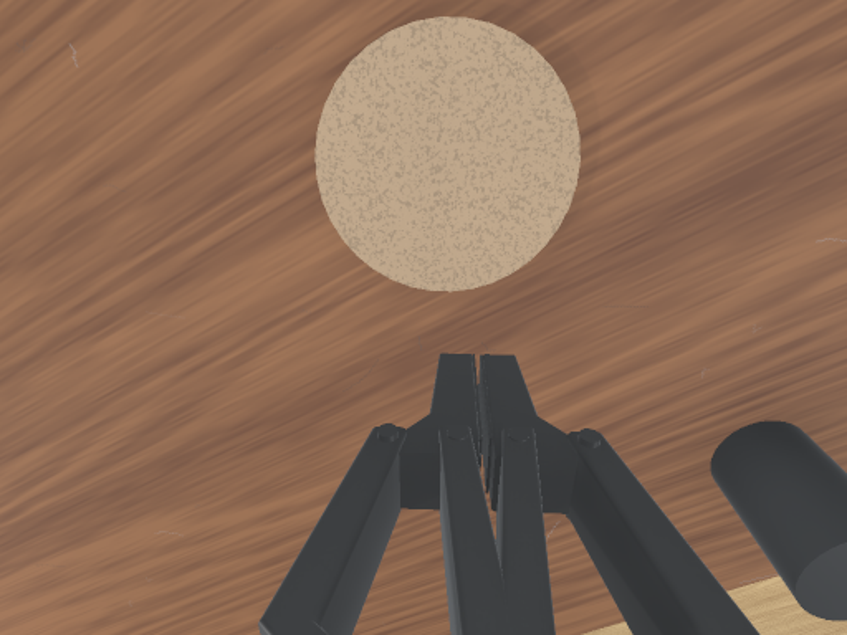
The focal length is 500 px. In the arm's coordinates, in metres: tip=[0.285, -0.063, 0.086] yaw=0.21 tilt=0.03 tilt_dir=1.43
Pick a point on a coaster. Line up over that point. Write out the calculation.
Coaster: at (447, 154)
Spot straight below the gripper: (466, 291)
Gap right in the picture ≈ -0.009 m
Gap up in the picture ≈ 0.055 m
Picture right, in the arm's axes = (cos(yaw), sin(yaw)) = (cos(0.21), sin(0.21)) = (0.978, 0.208)
Picture up, in the arm's axes = (-sin(yaw), cos(yaw)) = (-0.208, 0.978)
Move = gap right × picture right + gap up × picture up = -0.009 × (0.978, 0.208) + 0.055 × (-0.208, 0.978) = (-0.020, 0.052) m
New position = tip + move = (0.285, -0.063) + (-0.020, 0.052) = (0.265, -0.011) m
Distance to move = √((-0.020)² + 0.052²) = 0.056 m
Lined up already (within 0.02 m)? 0.056 ≥ 0.02, so no
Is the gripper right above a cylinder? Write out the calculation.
Cylinder: at (791, 510)
Spot straight below the gripper: (466, 291)
Gap right in the picture ≈ 0.126 m
Gap up in the picture ≈ -0.070 m
Picture right, in the arm's axes = (cos(yaw), sin(yaw)) = (cos(0.21), sin(0.21)) = (0.978, 0.208)
Picture up, in the arm's axes = (-sin(yaw), cos(yaw)) = (-0.208, 0.978)
Move = gap right × picture right + gap up × picture up = 0.126 × (0.978, 0.208) + (-0.070) × (-0.208, 0.978) = (0.138, -0.042) m
New position = tip + move = (0.285, -0.063) + (0.138, -0.042) = (0.423, -0.105) m
Distance to move = √(0.138² + (-0.042)²) = 0.144 m
Lined up (within 0.02 m)? 0.144 ≥ 0.02, so no
